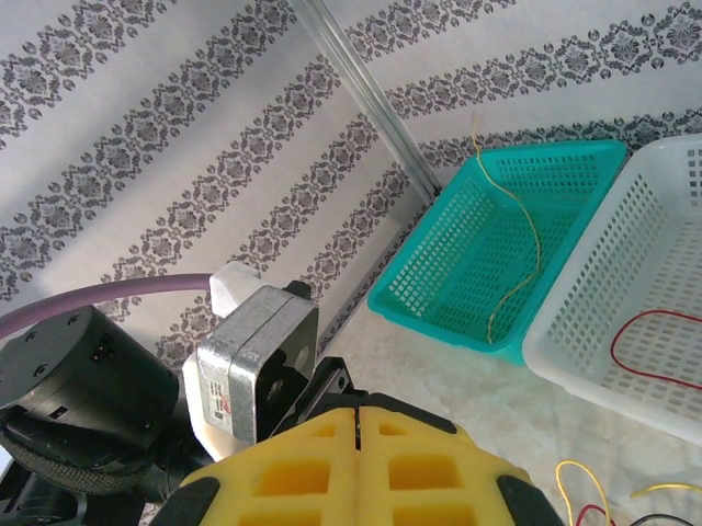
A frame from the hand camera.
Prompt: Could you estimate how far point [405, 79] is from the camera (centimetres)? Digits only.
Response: 78.9

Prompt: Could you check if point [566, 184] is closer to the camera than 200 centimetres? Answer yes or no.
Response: yes

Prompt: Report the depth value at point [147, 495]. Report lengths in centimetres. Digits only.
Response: 21.6

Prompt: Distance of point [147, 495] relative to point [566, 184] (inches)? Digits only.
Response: 26.3

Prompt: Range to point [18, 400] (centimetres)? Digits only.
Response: 16.1

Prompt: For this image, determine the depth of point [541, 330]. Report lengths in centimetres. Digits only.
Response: 46.0

